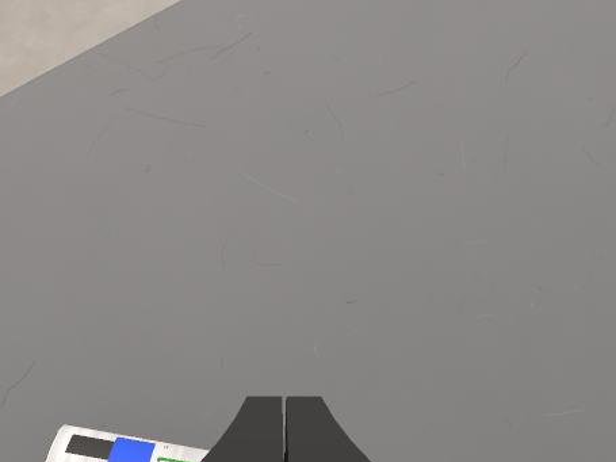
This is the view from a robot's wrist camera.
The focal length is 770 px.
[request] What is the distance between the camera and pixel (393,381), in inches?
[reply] approximately 7.8 in
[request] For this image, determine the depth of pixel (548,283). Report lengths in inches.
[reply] approximately 8.3 in
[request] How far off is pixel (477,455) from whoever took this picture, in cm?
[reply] approximately 19.3 cm
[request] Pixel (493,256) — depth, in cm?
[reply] approximately 21.1 cm
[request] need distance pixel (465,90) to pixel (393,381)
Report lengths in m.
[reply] approximately 0.089 m
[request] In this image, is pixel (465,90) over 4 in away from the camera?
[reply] yes
